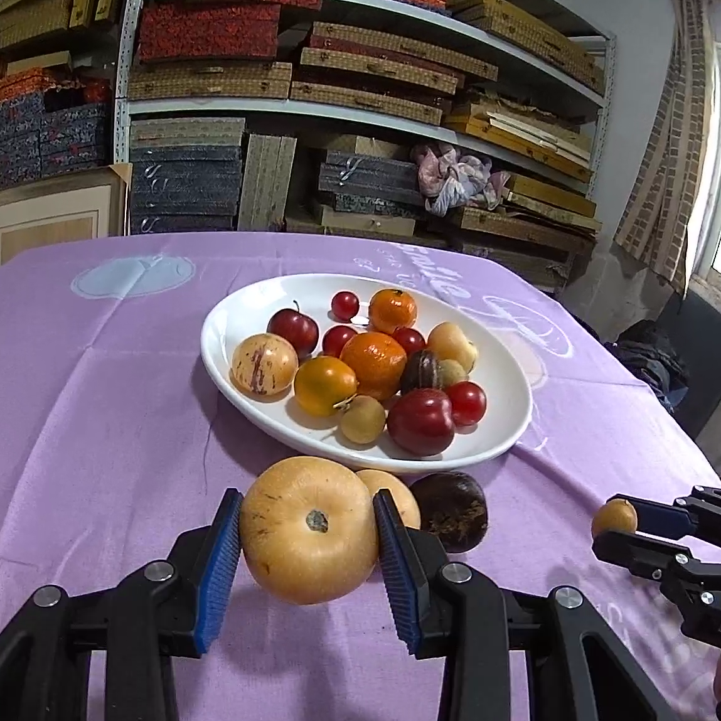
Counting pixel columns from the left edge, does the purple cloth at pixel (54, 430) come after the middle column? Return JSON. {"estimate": "no"}
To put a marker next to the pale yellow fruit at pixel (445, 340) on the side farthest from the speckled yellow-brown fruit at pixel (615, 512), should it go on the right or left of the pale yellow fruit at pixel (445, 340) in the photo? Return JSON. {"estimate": "left"}
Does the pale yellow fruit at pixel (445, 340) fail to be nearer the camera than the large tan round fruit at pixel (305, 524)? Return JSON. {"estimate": "yes"}
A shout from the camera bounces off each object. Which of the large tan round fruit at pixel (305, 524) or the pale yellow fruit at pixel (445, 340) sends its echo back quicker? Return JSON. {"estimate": "the large tan round fruit"}
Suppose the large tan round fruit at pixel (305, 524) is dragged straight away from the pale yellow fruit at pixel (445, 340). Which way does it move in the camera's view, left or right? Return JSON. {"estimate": "left"}
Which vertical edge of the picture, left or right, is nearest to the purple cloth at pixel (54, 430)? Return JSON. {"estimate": "left"}
